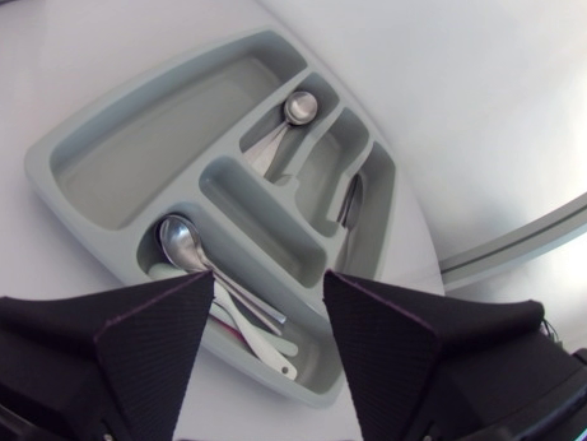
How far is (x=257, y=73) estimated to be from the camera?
358mm

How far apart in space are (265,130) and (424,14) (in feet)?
1.452

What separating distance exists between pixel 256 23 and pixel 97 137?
406mm

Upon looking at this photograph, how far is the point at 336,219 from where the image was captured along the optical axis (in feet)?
1.127

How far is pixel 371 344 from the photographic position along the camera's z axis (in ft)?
0.258

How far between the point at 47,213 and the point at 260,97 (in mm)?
276

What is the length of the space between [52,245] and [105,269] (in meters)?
0.040

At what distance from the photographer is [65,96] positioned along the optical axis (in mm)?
167

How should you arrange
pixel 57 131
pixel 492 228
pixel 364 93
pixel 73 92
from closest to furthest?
pixel 57 131 < pixel 73 92 < pixel 364 93 < pixel 492 228

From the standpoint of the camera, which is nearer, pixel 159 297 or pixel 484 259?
pixel 159 297

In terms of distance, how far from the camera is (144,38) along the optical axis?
0.808ft

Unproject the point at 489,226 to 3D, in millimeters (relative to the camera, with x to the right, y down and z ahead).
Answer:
(580, 26, 714)

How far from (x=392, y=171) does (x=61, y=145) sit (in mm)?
398

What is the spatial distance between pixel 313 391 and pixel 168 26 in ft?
1.398

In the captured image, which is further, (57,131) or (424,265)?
(424,265)

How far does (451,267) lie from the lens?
0.570 meters

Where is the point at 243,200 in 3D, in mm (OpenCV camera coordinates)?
(-40, -16, 231)

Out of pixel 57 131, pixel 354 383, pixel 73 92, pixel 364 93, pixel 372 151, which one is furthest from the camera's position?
pixel 364 93

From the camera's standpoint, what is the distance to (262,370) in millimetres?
178

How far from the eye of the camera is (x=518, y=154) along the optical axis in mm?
547

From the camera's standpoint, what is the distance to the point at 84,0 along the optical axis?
198 millimetres

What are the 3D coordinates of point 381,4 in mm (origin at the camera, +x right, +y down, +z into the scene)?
(187, -427, 443)

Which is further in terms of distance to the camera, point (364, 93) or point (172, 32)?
point (364, 93)
